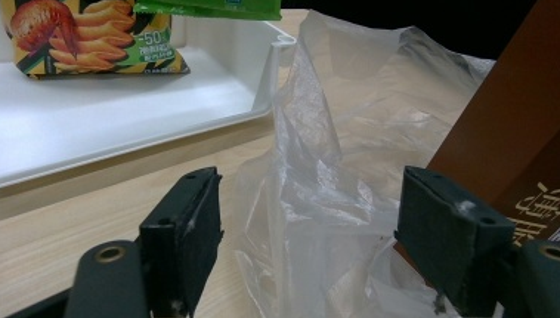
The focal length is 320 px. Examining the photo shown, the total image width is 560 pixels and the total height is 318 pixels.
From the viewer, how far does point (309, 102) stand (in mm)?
172

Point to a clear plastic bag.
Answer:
[319, 173]

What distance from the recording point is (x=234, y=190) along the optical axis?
253 millimetres

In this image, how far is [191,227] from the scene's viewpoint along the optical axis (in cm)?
7.4

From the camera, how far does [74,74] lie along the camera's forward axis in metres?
0.325

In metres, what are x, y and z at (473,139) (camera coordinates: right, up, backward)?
(0.088, 0.009, -0.144)

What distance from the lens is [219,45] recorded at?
0.394 metres

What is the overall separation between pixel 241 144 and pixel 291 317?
20.0 cm

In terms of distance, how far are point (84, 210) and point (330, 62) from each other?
0.186 m

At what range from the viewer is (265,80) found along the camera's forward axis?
12.07 inches

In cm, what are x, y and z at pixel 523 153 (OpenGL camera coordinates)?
(9.2, 0.2, -11.8)

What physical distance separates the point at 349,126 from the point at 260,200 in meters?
0.147

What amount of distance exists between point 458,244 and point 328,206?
2.49 inches

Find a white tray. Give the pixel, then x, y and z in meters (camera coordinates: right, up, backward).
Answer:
(105,122), at (-0.151, 0.032, -0.281)

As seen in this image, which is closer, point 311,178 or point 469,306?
point 469,306

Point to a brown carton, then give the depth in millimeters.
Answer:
(534, 144), 114 millimeters

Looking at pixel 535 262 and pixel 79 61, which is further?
pixel 79 61

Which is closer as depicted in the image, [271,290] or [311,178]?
[311,178]

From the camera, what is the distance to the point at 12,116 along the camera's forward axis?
262mm

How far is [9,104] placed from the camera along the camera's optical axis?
10.66 inches
